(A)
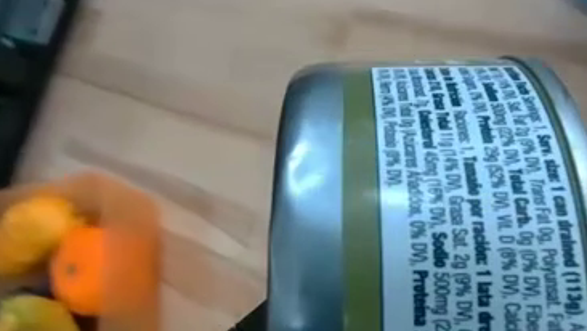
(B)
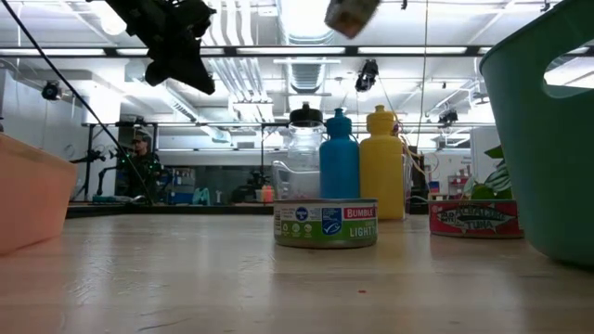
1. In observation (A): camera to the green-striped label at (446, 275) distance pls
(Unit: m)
around 0.056 meters
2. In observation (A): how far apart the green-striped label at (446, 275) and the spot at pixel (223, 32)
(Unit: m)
around 0.449 meters
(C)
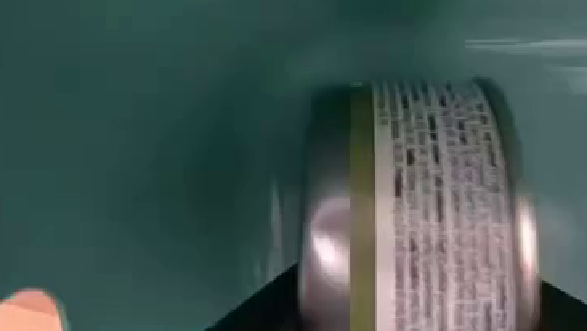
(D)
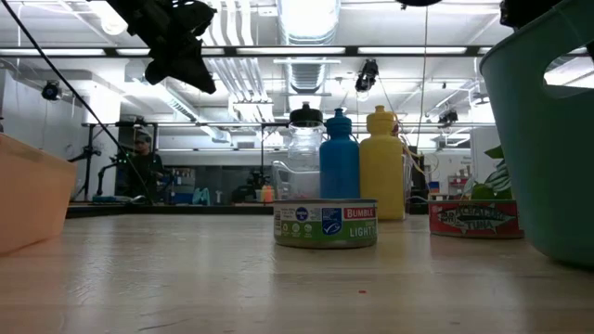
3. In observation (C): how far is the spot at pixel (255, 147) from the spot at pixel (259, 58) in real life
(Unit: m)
around 0.026 meters
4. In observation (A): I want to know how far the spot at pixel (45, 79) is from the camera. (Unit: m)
around 0.567 meters
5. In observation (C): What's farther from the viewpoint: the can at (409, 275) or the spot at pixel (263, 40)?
the spot at pixel (263, 40)
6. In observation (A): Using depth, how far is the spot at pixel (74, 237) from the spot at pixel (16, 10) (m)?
around 0.264 meters
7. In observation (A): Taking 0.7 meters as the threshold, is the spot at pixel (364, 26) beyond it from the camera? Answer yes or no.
no
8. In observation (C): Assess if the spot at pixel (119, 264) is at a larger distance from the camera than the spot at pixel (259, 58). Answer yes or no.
yes
